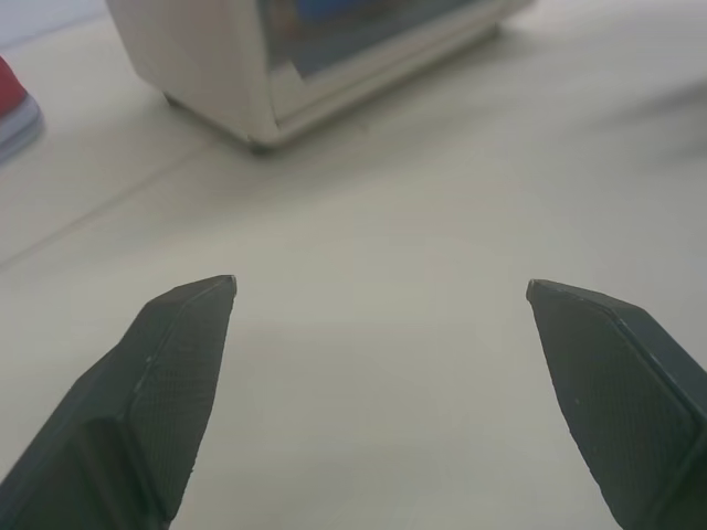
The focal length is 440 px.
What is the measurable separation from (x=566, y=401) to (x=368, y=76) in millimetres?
284

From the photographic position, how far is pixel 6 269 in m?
0.255

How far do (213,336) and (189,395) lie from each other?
0.61 inches

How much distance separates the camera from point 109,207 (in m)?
0.291

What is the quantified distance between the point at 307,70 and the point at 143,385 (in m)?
0.259

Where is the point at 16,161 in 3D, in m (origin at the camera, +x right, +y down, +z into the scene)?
(-0.270, -0.084, 0.343)

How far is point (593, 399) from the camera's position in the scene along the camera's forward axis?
0.075m

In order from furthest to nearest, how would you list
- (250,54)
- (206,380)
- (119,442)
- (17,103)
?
(17,103), (250,54), (206,380), (119,442)

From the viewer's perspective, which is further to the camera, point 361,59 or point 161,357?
point 361,59

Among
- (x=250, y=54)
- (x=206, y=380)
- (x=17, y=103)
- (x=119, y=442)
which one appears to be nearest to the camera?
(x=119, y=442)

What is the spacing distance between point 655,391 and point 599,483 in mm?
23

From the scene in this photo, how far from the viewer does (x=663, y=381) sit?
0.199 ft

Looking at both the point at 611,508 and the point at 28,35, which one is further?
the point at 28,35

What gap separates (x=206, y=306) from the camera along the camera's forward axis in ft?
0.271

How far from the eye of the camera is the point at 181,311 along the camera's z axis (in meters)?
0.073

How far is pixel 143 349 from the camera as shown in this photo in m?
0.065

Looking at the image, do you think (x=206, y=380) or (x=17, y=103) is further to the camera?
(x=17, y=103)

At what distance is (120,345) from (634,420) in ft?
0.260

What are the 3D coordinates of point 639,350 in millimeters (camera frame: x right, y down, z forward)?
(43, 13, 66)

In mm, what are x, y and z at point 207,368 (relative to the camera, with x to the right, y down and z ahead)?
(-27, 19, 81)

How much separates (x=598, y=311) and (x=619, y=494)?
0.029 m

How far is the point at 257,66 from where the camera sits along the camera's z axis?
0.829ft

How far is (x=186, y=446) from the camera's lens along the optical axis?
7.1cm
